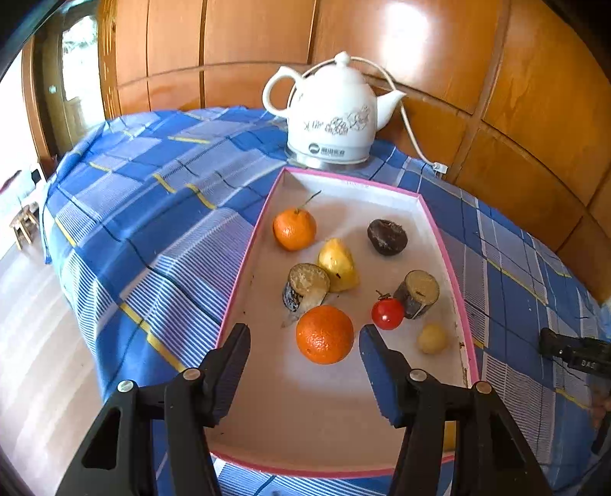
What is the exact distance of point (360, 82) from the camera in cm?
29.5

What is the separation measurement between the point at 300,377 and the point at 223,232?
15.2cm

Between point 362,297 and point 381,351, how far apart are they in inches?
4.43

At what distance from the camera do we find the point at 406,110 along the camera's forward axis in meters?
0.410

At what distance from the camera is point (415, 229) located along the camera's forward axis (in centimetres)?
27.5

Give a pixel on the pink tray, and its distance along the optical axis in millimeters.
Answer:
(244,263), 177 millimeters

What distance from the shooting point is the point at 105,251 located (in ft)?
0.656

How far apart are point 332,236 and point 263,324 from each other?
122 mm

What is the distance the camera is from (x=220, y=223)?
0.231 m

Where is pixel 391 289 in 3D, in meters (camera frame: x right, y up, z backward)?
(0.081, -0.037, -0.208)

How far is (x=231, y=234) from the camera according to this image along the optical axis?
22.7 cm

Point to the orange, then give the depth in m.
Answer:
(325, 334), 0.134 m

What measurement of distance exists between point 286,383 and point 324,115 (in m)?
0.334

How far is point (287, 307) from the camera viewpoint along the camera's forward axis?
0.184 m

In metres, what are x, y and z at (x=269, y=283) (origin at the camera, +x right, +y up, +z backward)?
(-0.030, -0.030, -0.199)

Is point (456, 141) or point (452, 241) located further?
point (456, 141)

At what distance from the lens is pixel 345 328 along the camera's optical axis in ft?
0.457

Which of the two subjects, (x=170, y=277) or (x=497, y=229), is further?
(x=497, y=229)

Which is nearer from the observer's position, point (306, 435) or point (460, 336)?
point (306, 435)
